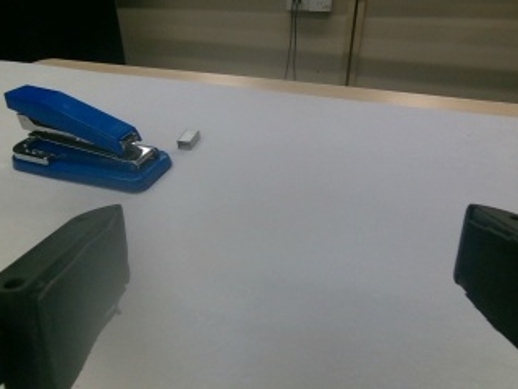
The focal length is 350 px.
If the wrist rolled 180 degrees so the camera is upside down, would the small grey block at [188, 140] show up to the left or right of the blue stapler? left
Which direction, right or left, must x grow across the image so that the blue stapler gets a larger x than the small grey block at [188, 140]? left
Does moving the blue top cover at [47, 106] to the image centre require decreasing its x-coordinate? no
